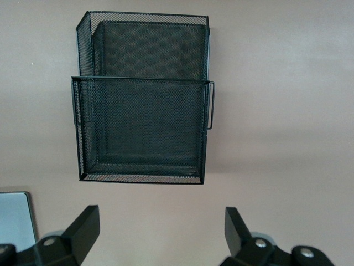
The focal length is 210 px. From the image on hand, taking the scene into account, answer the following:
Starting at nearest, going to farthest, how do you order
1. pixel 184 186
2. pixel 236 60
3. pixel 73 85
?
1. pixel 73 85
2. pixel 236 60
3. pixel 184 186

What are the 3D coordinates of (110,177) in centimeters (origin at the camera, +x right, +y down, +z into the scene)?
(-13.3, 8.5, 41.8)

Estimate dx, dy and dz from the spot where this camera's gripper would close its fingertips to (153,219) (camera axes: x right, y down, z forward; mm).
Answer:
(-58, 181, 439)

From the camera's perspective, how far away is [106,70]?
0.517 meters

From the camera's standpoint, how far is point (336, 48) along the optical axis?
51.0 centimetres

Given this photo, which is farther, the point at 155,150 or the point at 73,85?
the point at 155,150

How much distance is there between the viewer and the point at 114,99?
20.54 inches

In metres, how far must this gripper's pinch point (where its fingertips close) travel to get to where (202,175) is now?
0.270

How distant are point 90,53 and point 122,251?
544 millimetres

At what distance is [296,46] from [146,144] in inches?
17.27

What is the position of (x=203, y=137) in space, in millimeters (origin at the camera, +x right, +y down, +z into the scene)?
(49, 8, 421)

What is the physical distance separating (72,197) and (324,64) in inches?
29.04

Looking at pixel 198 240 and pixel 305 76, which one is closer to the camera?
pixel 305 76

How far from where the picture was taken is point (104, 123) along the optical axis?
0.535 meters

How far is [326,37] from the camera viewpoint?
0.505m

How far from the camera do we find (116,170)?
0.447m

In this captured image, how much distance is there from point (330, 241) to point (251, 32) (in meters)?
0.627

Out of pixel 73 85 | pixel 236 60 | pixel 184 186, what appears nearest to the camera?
pixel 73 85

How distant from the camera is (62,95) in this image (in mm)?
529

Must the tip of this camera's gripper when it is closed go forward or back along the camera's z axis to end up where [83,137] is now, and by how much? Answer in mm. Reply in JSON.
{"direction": "forward", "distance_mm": 255}

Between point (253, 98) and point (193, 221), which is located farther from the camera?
point (193, 221)

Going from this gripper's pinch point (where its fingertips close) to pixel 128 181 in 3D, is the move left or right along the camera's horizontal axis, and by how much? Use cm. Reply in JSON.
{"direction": "left", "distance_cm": 8.4}

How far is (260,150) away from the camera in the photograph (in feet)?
1.842

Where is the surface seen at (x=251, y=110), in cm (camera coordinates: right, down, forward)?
(18.6, -5.9, 54.0)

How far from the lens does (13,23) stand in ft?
1.622

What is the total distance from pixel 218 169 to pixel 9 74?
0.574 metres

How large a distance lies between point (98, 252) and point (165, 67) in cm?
55.8
